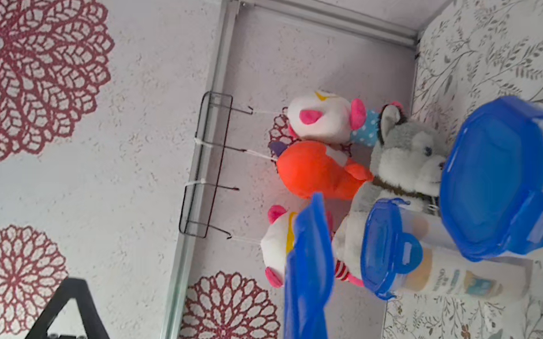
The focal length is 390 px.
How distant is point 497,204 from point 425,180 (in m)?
0.323

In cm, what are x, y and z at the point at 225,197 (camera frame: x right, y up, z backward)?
(-7.9, -5.0, -72.5)

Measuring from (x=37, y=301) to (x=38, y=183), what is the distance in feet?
0.629

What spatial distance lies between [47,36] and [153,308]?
49.2 cm

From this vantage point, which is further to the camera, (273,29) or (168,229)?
(273,29)

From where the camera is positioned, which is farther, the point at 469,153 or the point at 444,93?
the point at 444,93

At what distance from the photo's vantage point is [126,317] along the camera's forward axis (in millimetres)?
714

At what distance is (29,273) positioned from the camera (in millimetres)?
709

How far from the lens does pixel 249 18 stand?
0.784 meters

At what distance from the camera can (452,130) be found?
53.9 cm

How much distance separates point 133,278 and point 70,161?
0.740 feet

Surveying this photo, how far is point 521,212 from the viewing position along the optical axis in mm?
179

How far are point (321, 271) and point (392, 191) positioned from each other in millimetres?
462

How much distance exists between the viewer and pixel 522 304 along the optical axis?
34.5 cm

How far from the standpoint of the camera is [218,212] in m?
0.721

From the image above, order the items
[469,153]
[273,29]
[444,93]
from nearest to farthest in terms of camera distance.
[469,153]
[444,93]
[273,29]

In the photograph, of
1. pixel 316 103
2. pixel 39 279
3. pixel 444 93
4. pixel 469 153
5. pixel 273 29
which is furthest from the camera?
pixel 273 29

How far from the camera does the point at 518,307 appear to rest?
0.351 meters

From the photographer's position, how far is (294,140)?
758 millimetres

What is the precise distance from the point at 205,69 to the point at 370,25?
33.9 centimetres

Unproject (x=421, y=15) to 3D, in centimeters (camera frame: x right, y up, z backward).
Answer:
(29.5, 27.8, -74.0)

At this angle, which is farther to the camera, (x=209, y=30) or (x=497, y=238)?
(x=209, y=30)

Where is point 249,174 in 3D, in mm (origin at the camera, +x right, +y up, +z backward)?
(-37, -11, -733)
